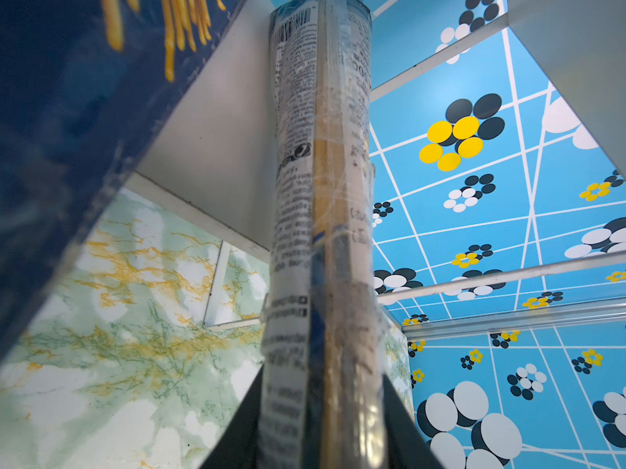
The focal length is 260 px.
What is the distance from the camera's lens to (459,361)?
72.8cm

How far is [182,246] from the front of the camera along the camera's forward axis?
0.886 feet

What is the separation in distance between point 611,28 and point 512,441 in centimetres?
77.1

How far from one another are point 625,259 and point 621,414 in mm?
695

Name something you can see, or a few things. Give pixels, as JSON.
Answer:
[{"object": "slim clear spaghetti bag", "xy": [320, 227]}]

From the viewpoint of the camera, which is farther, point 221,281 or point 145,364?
point 221,281

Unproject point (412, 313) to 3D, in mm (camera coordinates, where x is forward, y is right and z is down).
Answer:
(769, 293, 212)

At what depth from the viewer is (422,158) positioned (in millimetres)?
397

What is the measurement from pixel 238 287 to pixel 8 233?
0.29 metres

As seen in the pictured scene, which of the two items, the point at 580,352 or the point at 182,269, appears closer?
the point at 182,269

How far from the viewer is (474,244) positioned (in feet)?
1.72

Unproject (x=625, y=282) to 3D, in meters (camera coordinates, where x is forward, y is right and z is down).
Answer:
(0.547, 0.669, 0.097)

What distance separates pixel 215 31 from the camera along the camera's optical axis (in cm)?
8.7

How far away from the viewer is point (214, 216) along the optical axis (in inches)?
4.27

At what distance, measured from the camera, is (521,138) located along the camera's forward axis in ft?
1.16

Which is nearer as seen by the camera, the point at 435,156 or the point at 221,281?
the point at 221,281

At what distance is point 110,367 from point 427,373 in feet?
2.56

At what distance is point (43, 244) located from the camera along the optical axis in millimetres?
37
